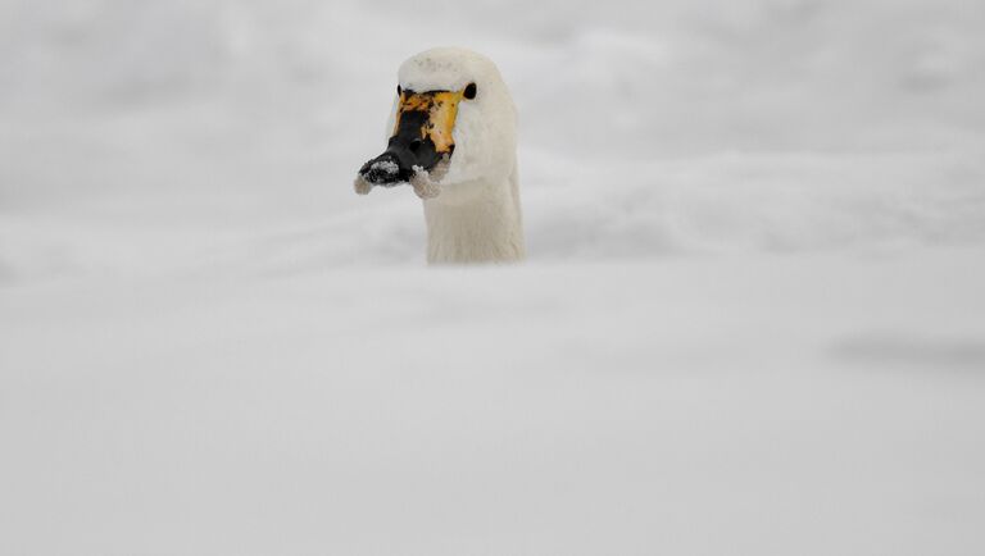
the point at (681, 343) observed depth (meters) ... 0.602
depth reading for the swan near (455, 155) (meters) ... 1.085
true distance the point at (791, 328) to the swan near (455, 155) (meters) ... 0.511
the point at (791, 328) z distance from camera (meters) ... 0.609
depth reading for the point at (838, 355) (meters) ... 0.596
